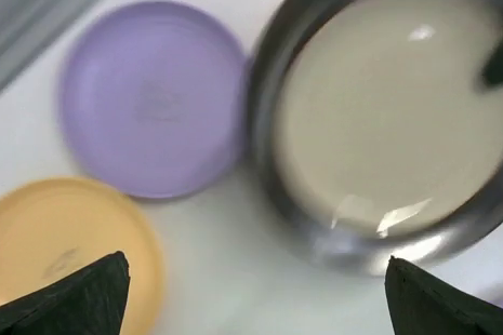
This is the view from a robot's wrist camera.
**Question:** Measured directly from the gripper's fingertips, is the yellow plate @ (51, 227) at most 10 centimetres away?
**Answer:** no

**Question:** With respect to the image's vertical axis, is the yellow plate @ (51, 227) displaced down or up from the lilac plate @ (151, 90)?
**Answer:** down

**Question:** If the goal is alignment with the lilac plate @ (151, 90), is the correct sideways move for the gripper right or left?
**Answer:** left

